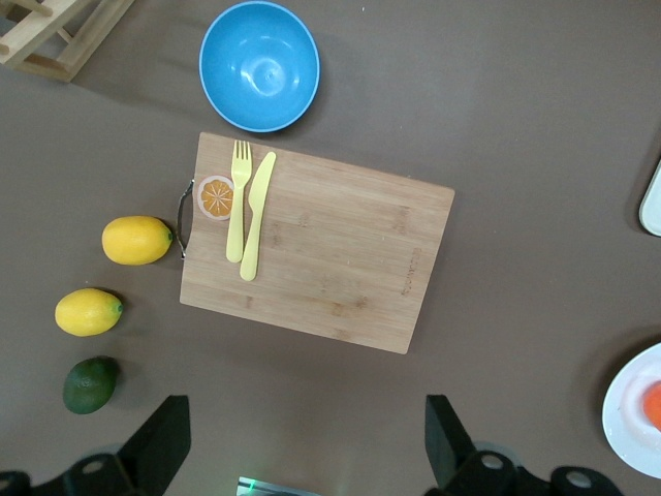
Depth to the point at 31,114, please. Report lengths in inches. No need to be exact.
20 in.
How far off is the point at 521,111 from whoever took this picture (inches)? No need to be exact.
19 in.
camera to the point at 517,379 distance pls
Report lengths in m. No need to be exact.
0.58 m.
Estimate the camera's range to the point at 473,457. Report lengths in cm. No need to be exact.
11 cm.
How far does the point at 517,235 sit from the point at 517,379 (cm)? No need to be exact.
22 cm.
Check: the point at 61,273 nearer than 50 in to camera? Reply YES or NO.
YES.
